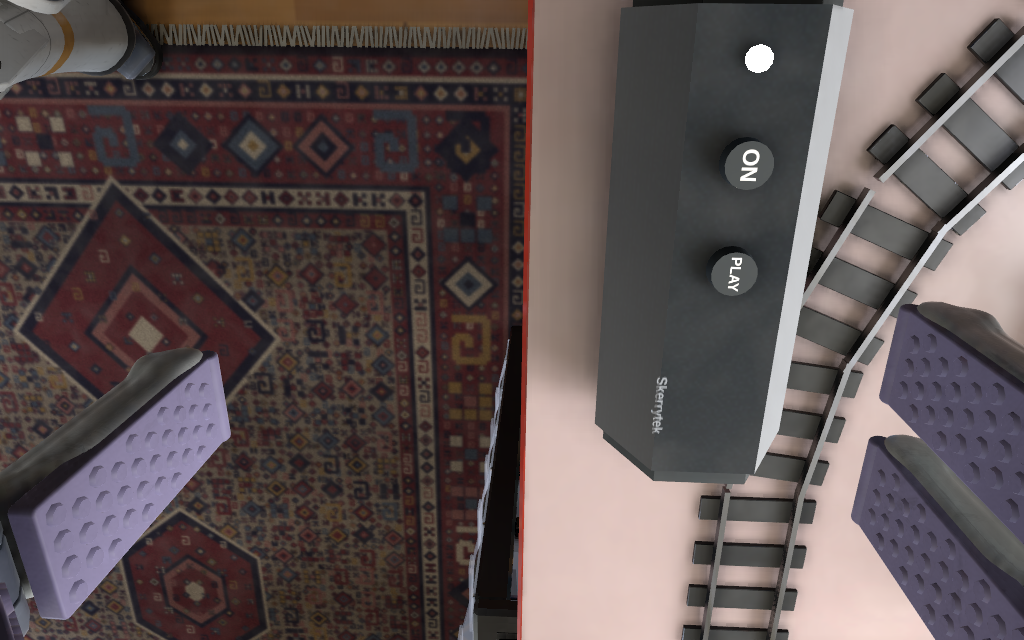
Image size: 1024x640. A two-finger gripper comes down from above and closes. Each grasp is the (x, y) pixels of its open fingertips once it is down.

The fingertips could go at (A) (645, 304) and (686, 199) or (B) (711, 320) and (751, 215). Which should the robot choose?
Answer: B

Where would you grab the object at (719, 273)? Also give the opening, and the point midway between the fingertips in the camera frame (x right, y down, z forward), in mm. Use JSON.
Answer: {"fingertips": [[688, 299], [775, 235]], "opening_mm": 39, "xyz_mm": [83, -20, 262]}

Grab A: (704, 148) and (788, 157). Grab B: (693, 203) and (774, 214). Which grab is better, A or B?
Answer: A

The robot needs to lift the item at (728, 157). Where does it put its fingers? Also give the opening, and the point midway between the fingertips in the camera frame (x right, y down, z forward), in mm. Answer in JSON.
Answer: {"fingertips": [[711, 209], [779, 113]], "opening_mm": 39, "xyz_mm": [83, -56, 247]}

